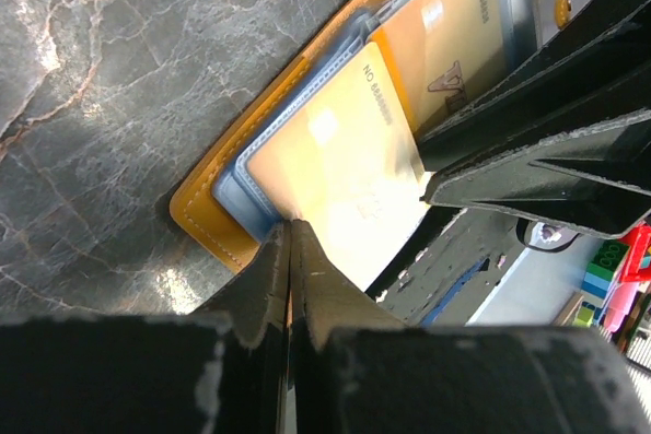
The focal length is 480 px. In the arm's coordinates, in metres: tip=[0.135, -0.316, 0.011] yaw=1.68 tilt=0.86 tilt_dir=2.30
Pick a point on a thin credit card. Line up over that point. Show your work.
Thin credit card: at (335, 168)
Where the gripper would land: (274, 223)
Error right in the image ≈ 0.017 m
Error up in the image ≈ 0.017 m
Image right, in the arm's axes = (cos(yaw), sin(yaw)) = (cos(1.68), sin(1.68)) = (-0.109, 0.994)
Image up, in the arm's axes = (-sin(yaw), cos(yaw)) = (-0.994, -0.109)
Move = error right × image right + error up × image up = 0.017 × (-0.109, 0.994) + 0.017 × (-0.994, -0.109) = (-0.019, 0.015) m
New position = tip + move = (0.135, -0.316) + (-0.019, 0.015) = (0.116, -0.301) m
Length of the move = √((-0.019)² + 0.015²) = 0.024 m
Lined up before moving (within 0.02 m)? 0.024 ≥ 0.02, so no
